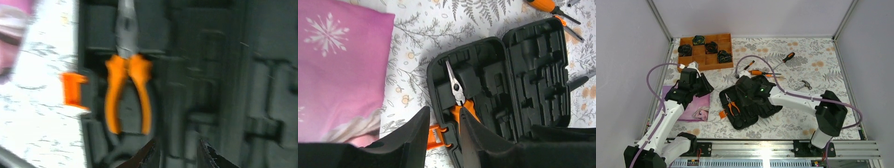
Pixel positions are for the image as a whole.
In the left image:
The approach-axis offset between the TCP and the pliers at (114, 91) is 0.074 meters.
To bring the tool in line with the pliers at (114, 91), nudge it left.
